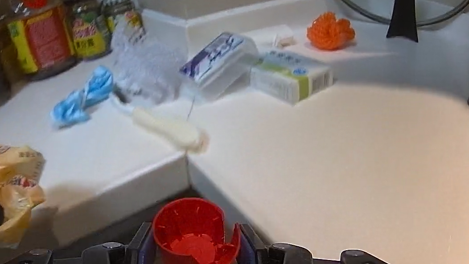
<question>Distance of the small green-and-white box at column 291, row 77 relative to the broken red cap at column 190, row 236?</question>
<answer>0.254 meters</answer>
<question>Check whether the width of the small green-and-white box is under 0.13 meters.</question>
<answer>Yes</answer>
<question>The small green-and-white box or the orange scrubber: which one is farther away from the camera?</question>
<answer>The orange scrubber</answer>
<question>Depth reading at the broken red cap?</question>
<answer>0.144 meters</answer>
